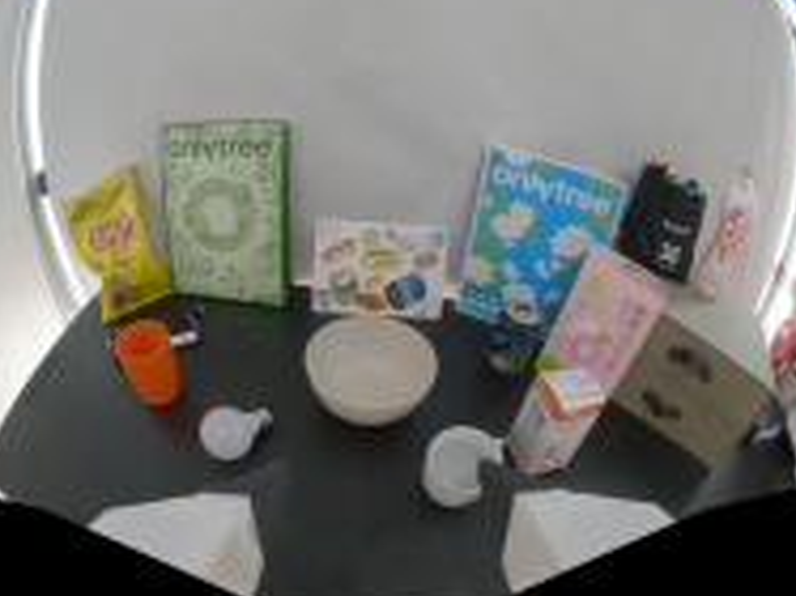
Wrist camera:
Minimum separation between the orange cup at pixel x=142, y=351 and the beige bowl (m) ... 0.162 m
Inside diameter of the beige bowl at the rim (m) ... 0.141 m
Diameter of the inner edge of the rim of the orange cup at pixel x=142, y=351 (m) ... 0.067 m
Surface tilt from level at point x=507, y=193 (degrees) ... 89 degrees
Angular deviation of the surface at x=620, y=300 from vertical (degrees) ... 12 degrees
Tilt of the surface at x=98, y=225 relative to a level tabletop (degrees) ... 62 degrees
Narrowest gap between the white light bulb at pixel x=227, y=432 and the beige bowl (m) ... 0.053 m
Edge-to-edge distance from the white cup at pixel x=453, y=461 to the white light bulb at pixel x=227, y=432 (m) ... 0.175 m
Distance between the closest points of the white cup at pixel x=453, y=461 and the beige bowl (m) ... 0.040 m
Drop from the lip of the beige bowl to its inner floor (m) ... 0.068 m
